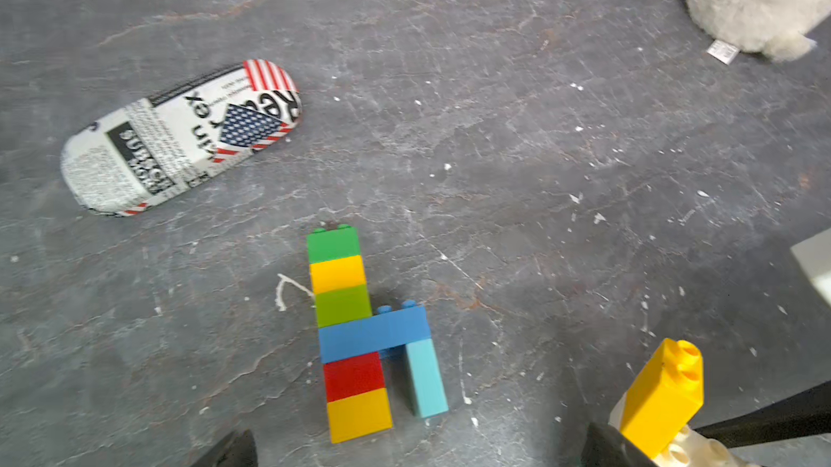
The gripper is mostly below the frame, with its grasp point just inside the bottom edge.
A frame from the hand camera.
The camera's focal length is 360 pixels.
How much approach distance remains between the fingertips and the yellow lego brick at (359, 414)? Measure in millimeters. 71 mm.
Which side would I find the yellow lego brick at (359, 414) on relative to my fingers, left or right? Left.
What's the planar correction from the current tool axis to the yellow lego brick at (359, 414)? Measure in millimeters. 33 mm to the left, 71 mm down.
